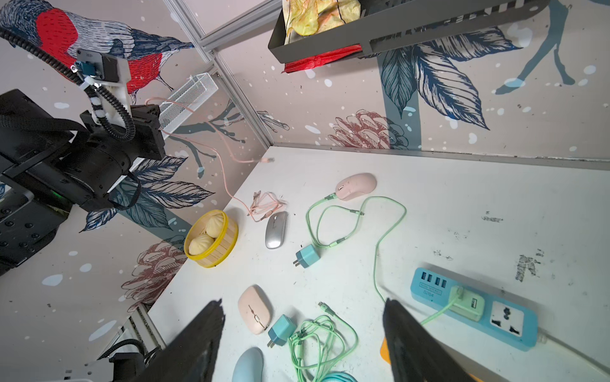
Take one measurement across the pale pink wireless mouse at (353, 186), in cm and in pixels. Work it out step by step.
True size: about 11.3 cm
Edges: (335, 193), (375, 179)
Apparent size = sqrt((375 - 335)^2 + (193 - 179)^2) = 42 px
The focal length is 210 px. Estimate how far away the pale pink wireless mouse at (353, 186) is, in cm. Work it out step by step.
Depth = focal length * true size / apparent size = 210 * 11.3 / 42 = 56.5 cm
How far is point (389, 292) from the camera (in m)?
0.42
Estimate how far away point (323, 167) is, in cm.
72.3
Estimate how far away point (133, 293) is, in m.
0.69
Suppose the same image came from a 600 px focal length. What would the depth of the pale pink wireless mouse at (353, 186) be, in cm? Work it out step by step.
Depth = focal length * true size / apparent size = 600 * 11.3 / 42 = 161.4 cm
